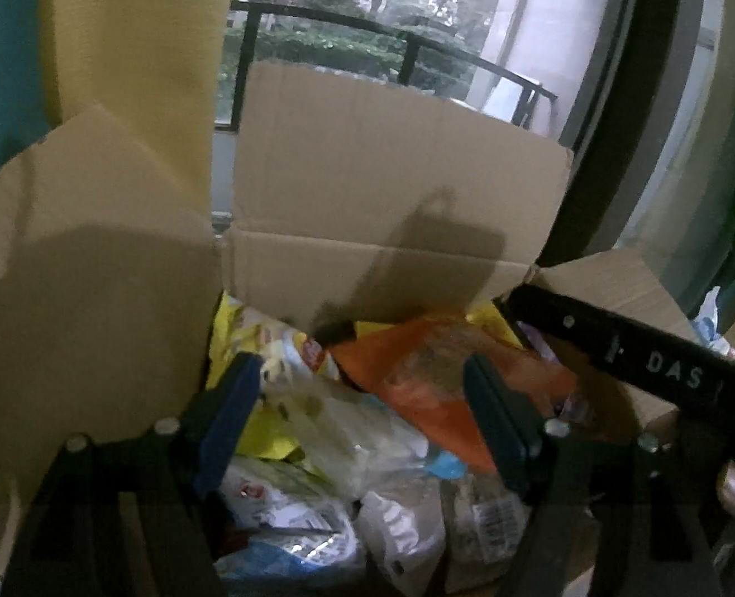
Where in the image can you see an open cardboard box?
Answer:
(395, 224)
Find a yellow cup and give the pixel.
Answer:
not in view
